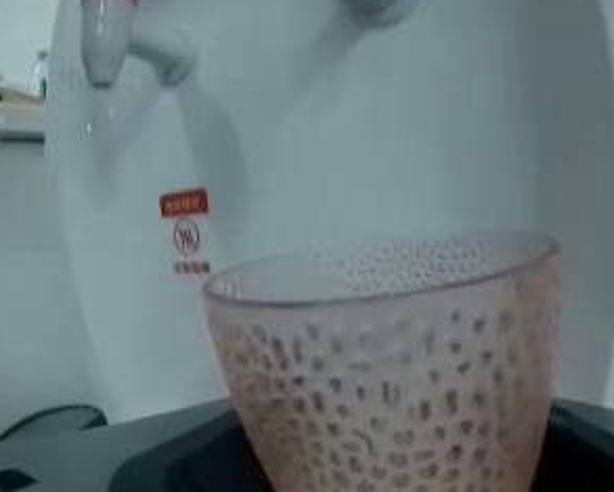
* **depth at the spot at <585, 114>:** 27.9cm.
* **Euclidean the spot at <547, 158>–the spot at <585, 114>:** 8.2cm.
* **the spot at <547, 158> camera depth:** 30.8cm.
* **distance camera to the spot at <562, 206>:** 30.9cm.
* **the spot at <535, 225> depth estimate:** 32.5cm.
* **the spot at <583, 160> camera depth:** 28.9cm.
